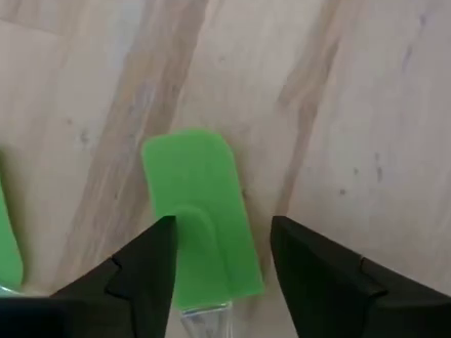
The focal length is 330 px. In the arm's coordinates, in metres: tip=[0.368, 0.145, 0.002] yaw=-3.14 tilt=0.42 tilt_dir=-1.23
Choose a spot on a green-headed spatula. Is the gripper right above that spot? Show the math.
Green-headed spatula: pixel (202, 224)
Going straight down, the gripper lands at: (222, 228)
Gap right in the picture ≈ -0.006 m
Gap up in the picture ≈ 0.001 m
Picture right, in the arm's axes = (cos(yaw), sin(yaw)) = (cos(-3.14), sin(-3.14)) = (-1.000, -0.002)
Picture up, in the arm's axes = (-sin(yaw), cos(yaw)) = (0.002, -1.000)
Move = gap right × picture right + gap up × picture up = -0.006 × (-1.000, -0.002) + 0.001 × (0.002, -1.000) = (0.006, -0.001) m
Goal = tip + move = (0.368, 0.145) + (0.006, -0.001) = (0.374, 0.144) m
Length of the move = √(0.006² + (-0.001)²) = 0.006 m
Lined up (within 0.02 m)? 0.006 < 0.02, so yes
